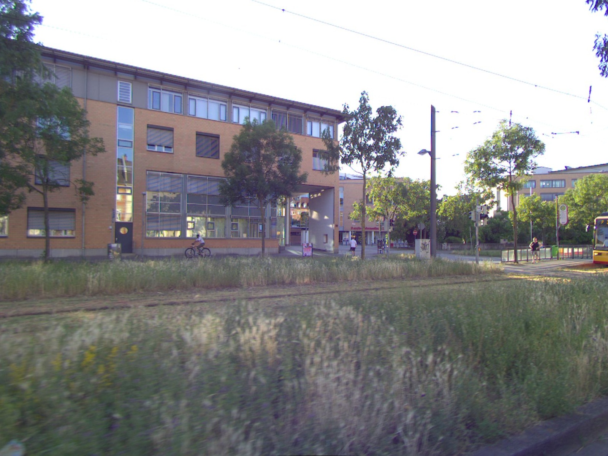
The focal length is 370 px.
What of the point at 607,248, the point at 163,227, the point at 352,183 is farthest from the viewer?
the point at 352,183

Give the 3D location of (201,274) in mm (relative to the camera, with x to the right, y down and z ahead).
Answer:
(-3109, 1368, 11592)

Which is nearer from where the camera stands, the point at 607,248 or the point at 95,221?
the point at 607,248

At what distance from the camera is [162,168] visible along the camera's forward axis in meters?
30.6

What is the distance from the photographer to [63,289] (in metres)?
9.71

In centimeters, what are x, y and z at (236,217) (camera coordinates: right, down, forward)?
(-601, -86, 3359)

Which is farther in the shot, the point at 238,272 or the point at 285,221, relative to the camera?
the point at 285,221

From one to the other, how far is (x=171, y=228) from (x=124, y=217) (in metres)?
6.07

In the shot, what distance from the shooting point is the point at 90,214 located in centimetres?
2815

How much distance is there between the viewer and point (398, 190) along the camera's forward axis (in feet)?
101

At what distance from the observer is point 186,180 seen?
1237 inches

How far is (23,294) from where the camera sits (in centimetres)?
937

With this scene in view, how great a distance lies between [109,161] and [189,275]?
21.3 meters

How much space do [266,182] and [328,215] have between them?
48.1 ft

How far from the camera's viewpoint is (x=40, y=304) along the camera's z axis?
847cm

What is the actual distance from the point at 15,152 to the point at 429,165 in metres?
23.2

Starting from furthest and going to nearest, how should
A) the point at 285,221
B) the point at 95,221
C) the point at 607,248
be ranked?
the point at 285,221, the point at 95,221, the point at 607,248

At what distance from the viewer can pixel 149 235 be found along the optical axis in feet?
98.8

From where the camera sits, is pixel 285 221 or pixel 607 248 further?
pixel 285 221

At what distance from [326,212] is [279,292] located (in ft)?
95.3

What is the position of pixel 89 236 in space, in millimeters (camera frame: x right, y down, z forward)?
(-15682, 640, 28075)

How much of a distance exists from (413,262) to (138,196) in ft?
73.9

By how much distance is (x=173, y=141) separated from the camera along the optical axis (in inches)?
1222
